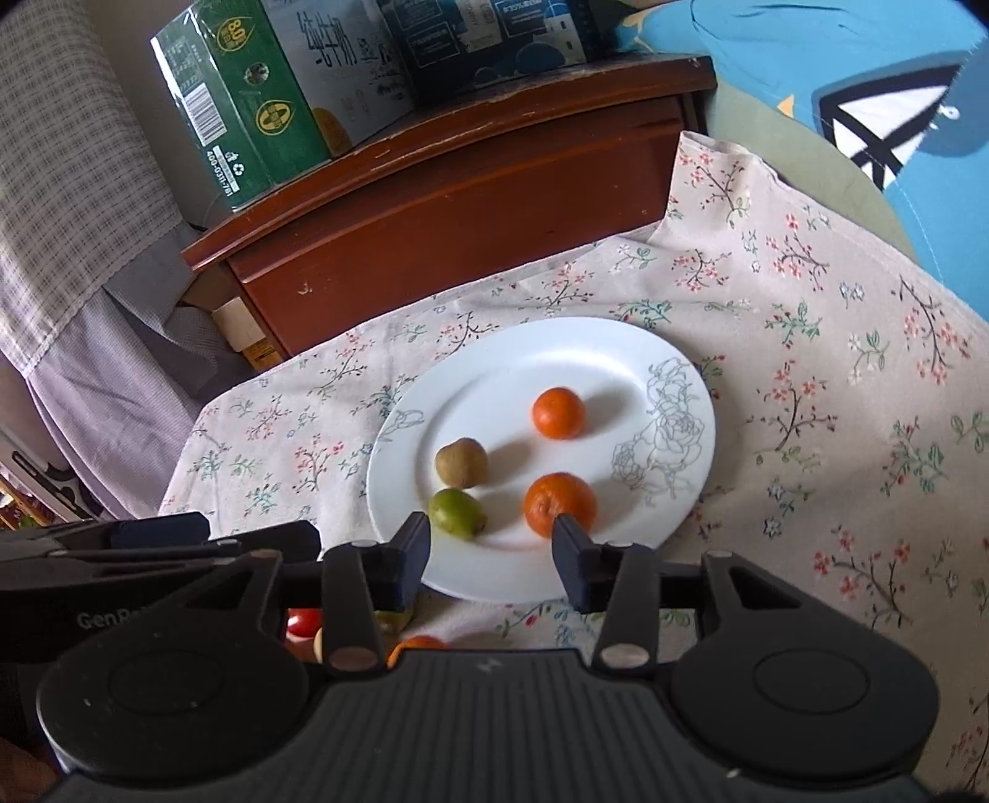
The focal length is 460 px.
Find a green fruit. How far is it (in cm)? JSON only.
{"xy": [455, 511], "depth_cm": 22.5}
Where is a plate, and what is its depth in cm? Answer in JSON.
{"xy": [643, 453], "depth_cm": 23.4}
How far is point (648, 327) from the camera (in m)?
0.301
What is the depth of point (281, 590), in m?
0.080
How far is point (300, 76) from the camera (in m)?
0.261
